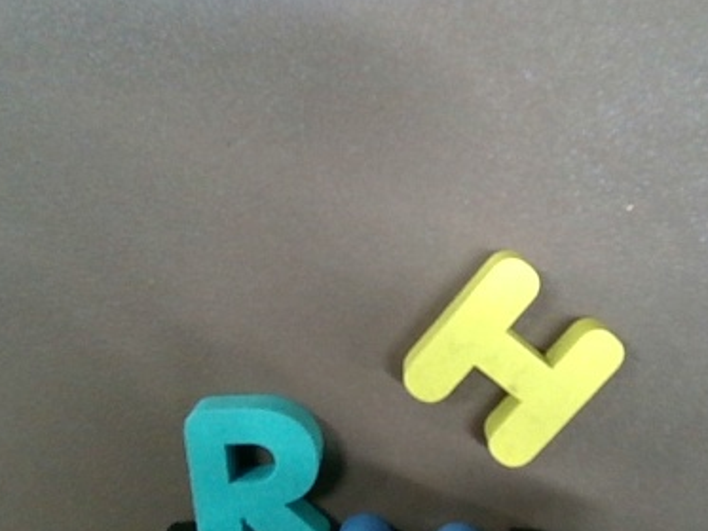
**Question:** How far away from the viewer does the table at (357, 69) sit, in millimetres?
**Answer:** 130

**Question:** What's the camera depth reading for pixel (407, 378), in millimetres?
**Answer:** 132

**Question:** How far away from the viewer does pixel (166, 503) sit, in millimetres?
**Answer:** 150

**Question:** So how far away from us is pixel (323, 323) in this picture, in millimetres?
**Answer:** 140

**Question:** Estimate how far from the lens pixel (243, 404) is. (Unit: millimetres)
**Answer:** 137

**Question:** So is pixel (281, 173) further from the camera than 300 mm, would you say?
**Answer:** no

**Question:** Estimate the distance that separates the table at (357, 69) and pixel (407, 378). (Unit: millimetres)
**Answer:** 55

